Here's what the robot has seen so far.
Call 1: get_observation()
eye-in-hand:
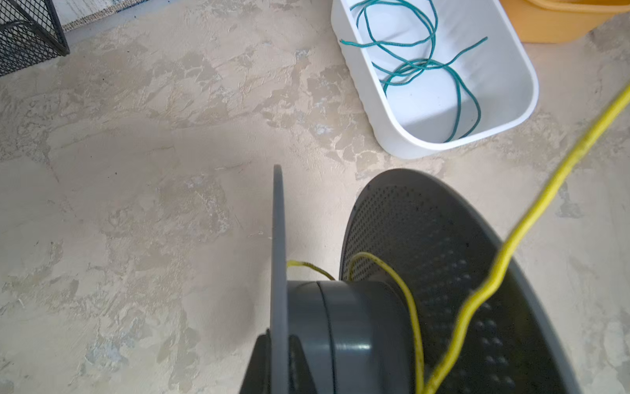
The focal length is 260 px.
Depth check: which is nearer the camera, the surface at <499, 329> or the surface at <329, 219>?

the surface at <499, 329>

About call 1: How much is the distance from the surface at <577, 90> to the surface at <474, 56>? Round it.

6 inches

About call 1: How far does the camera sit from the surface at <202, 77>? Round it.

13 inches

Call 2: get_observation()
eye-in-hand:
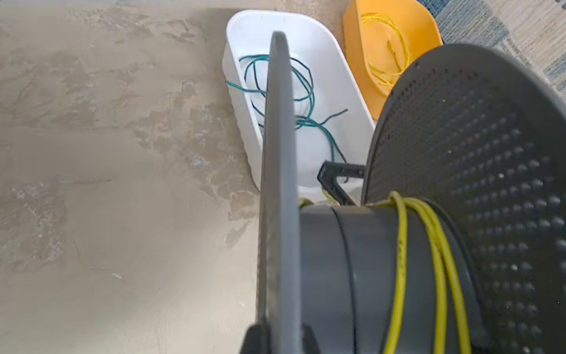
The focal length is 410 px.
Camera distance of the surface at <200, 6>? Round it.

22 inches

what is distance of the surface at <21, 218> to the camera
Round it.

15 inches

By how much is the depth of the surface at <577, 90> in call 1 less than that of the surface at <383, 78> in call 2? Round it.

10 inches

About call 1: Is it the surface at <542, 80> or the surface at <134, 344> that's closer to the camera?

the surface at <134, 344>

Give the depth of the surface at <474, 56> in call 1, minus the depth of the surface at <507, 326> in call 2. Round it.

9 inches

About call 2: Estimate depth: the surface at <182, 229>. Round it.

17 inches

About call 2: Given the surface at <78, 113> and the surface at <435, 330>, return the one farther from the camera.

the surface at <78, 113>

